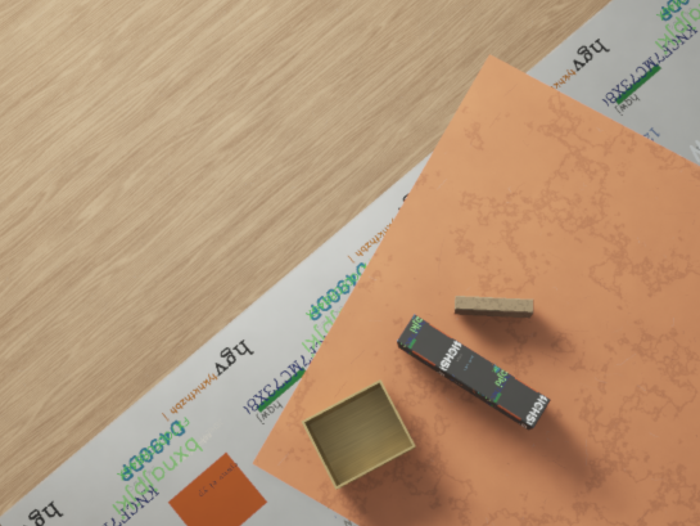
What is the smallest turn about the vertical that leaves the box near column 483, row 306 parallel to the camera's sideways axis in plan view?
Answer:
3°.
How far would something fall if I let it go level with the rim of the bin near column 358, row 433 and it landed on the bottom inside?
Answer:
41 millimeters.
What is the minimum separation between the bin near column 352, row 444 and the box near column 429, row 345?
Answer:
31 millimeters.
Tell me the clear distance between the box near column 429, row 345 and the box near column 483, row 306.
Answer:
22 millimeters.
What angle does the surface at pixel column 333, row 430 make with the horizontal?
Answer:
0°.
